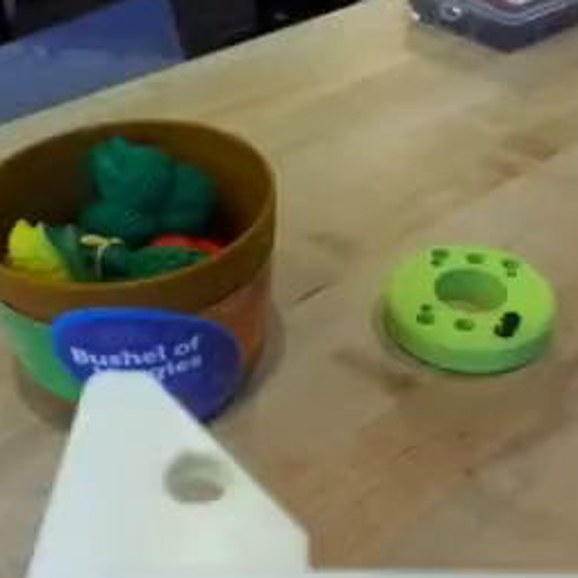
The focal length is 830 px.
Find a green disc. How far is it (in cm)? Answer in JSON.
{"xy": [467, 296], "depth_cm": 45.2}
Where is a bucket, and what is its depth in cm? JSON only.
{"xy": [174, 326], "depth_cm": 33.2}
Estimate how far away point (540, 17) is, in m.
0.73
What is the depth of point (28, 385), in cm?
41.0
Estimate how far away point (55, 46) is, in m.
1.51
